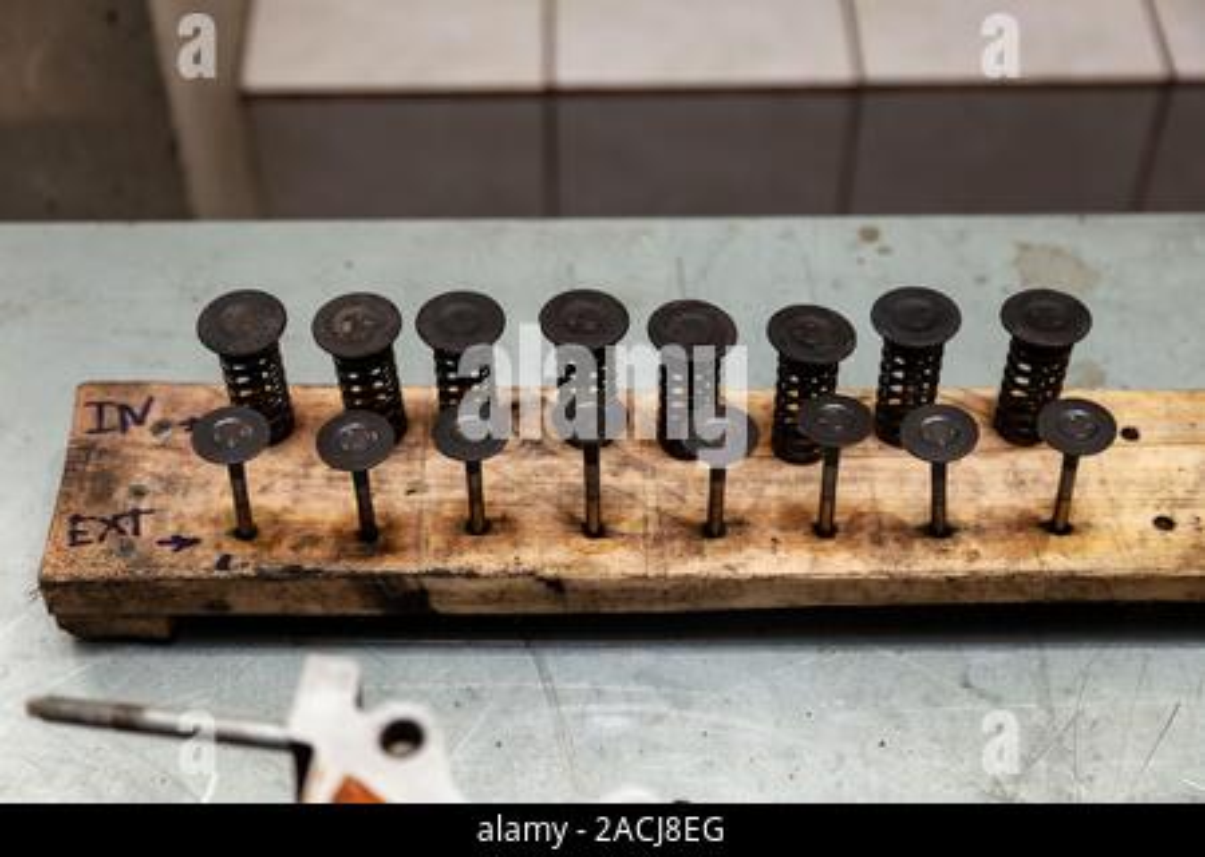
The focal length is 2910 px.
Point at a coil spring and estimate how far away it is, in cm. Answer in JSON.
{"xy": [903, 386], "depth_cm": 116.3}
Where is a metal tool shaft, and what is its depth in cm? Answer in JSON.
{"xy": [159, 721], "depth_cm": 103.9}
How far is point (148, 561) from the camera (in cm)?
112.2
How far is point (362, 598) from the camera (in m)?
1.125
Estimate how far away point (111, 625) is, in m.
1.137
